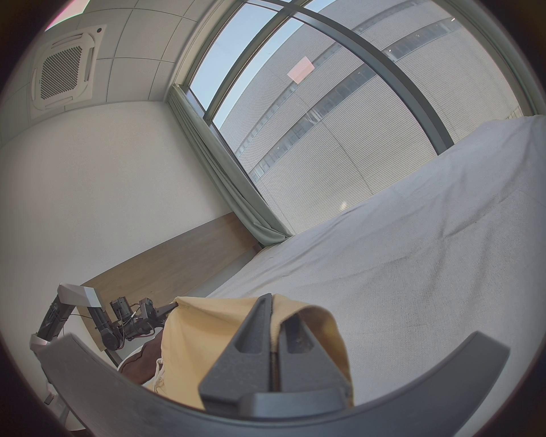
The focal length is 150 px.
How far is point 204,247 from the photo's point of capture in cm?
107.7

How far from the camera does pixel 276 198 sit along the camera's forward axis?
1295 millimetres

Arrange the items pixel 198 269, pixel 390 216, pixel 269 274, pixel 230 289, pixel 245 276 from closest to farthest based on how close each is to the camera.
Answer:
pixel 390 216, pixel 269 274, pixel 230 289, pixel 245 276, pixel 198 269

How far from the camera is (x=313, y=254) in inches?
21.67

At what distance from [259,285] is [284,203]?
2.727 ft

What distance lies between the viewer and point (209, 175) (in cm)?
141.0

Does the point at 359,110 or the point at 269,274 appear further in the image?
the point at 359,110

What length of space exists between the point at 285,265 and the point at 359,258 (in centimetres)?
35.9

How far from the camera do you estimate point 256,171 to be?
51.98 inches

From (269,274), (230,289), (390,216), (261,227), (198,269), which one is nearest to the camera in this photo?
(390,216)

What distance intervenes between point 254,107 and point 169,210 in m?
1.160

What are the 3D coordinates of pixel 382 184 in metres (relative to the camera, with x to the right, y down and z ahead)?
(0.745, -0.234, 0.839)

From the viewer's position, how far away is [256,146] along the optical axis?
1.247 metres

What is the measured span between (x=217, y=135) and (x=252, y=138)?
18.63 inches

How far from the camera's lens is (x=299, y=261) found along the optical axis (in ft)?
1.858

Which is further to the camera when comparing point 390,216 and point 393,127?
point 393,127

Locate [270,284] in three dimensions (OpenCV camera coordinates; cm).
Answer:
(-0.6, 24.1, 51.4)

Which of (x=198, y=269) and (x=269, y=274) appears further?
(x=198, y=269)

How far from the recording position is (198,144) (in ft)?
4.436

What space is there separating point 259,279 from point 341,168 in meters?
0.895

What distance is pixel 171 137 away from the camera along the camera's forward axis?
136.6cm

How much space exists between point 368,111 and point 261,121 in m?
0.845

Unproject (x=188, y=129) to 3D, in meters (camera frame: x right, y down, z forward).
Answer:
(-0.954, -1.016, 1.378)
